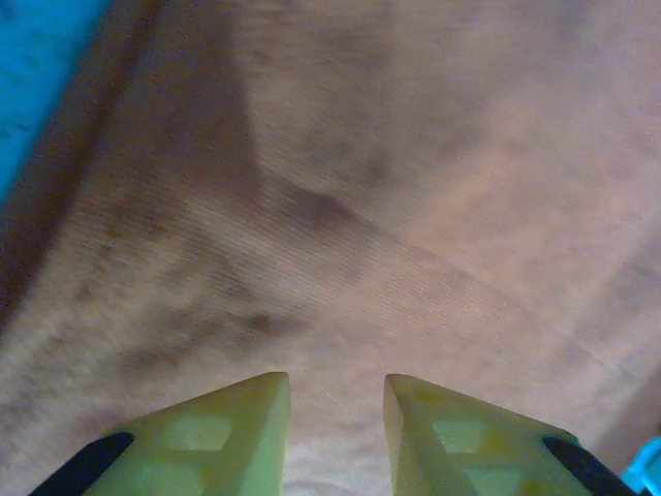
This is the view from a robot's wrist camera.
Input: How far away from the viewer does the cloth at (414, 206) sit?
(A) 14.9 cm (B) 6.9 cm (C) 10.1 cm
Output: C
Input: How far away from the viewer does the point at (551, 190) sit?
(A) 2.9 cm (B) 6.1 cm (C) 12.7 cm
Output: C
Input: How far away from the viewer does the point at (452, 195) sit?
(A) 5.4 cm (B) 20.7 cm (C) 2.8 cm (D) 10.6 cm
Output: D
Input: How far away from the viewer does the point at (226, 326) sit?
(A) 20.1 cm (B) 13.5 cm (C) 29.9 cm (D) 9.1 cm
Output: D
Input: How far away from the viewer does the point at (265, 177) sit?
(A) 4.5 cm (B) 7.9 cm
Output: B
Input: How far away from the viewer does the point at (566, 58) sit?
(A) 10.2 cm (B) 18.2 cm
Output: A
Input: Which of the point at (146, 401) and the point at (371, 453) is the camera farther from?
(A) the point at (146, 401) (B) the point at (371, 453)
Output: B
